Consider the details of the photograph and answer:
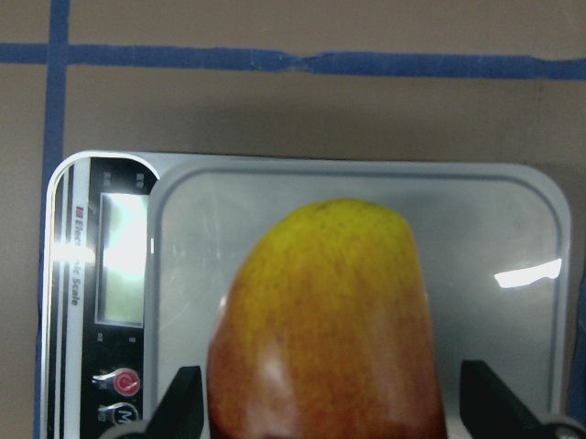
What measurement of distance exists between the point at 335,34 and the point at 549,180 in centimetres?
10.5

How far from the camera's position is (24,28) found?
19.8 centimetres

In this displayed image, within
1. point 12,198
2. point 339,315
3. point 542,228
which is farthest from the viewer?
point 12,198

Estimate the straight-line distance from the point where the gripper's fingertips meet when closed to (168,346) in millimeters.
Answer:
62

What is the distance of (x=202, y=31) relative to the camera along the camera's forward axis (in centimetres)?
18.9

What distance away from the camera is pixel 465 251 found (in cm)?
15.2

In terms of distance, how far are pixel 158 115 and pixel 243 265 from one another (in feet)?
0.312

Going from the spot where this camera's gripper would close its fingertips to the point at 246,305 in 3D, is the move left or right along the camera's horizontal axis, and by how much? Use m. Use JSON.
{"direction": "left", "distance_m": 0.026}

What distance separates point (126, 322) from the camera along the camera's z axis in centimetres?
17.3

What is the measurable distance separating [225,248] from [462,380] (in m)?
0.096

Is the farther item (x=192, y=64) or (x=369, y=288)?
(x=192, y=64)

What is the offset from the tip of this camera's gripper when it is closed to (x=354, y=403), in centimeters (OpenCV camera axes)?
(0.3, -1.1, -5.1)

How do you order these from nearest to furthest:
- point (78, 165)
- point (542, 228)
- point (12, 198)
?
point (542, 228) < point (78, 165) < point (12, 198)

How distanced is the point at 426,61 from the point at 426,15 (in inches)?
0.78

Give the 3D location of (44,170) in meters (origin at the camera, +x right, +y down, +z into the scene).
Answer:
(-0.119, -0.023, 0.199)

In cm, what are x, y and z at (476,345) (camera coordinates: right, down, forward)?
(6.5, 4.6, 15.3)

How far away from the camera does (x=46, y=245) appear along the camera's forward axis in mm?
177

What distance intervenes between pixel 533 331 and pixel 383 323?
2.75 inches

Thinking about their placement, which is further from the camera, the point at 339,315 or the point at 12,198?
the point at 12,198

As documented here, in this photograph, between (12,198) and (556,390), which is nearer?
(556,390)

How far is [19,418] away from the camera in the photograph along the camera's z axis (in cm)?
20.2

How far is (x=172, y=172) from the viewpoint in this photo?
158 millimetres

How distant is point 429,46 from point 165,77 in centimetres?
11.7

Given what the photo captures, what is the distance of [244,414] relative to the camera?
11.4 centimetres

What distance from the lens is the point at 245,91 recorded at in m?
0.188

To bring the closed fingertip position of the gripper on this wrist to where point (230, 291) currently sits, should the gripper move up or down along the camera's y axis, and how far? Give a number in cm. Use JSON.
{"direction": "up", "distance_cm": 3.5}

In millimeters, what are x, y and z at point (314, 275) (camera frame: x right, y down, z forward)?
(5, 16, 119)
